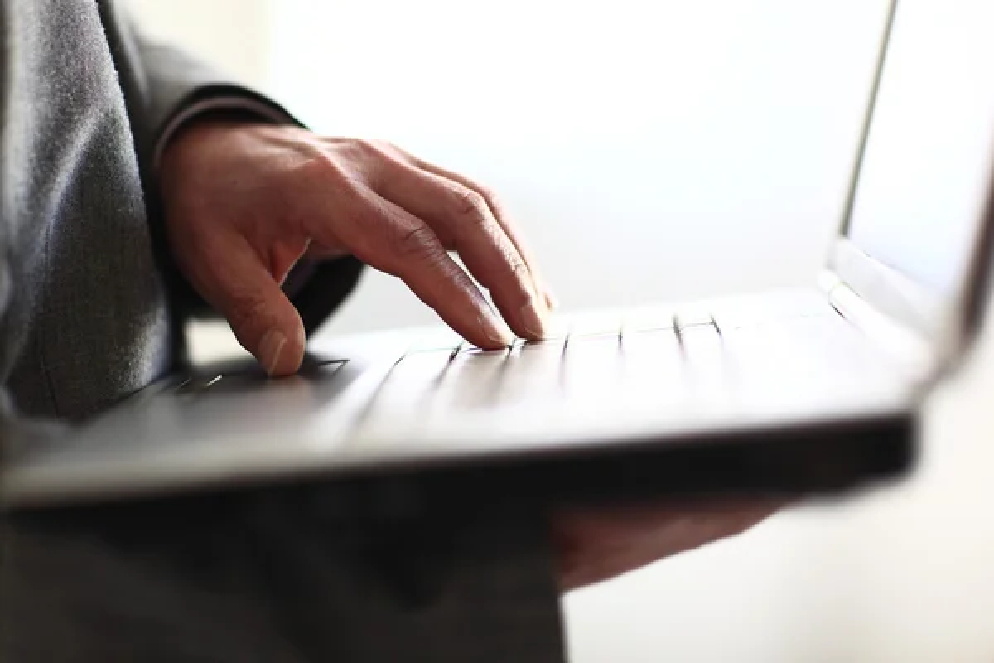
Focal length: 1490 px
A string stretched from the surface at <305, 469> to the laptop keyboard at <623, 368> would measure 11.0 centimetres.
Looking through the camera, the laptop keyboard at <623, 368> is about 39.4 centimetres away.
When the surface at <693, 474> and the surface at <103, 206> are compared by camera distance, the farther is the surface at <103, 206>.
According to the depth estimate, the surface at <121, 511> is 31.3 centimetres from the camera.
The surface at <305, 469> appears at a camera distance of 31.4 centimetres.
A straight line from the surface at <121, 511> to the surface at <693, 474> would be 12.0 centimetres long.
